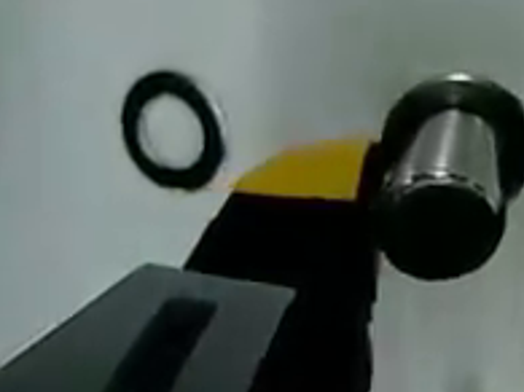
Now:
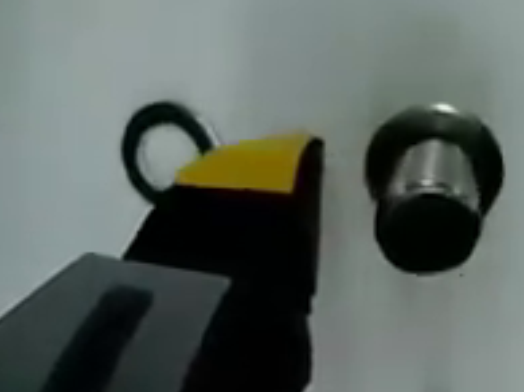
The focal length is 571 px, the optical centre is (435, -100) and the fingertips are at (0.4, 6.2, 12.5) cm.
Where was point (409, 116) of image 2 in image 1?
[426, 88]
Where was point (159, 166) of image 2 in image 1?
[161, 139]
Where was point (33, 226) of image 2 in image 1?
[45, 205]
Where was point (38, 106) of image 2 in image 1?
[42, 79]
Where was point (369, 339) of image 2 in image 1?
[399, 326]
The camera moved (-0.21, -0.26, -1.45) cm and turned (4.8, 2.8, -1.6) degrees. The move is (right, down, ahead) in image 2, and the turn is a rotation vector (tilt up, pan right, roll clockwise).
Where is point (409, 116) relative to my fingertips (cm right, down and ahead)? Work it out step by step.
Match in image 1: (426, 88)
Lens distortion: too large to triangulate
Depth ≈ 13.5 cm
Right of the camera ≈ -0.7 cm
Down from the camera ≈ 5.4 cm
Offset = (right, down, depth) − fingertips = (-0.7, 5.4, 13.5) − (0.4, 6.2, 12.5) = (-1.1, -0.8, 1.0) cm
Between the fingers? maybe
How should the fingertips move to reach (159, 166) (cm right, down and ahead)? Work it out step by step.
Match in image 1: (161, 139)
Lens distortion: too large to triangulate
Depth ≈ 14.8 cm
Right of the camera ≈ -8.6 cm
Down from the camera ≈ 8.3 cm
Offset = (right, down, depth) − fingertips = (-8.6, 8.3, 14.8) − (0.4, 6.2, 12.5) = (-9.0, 2.1, 2.3) cm
Between the fingers? no
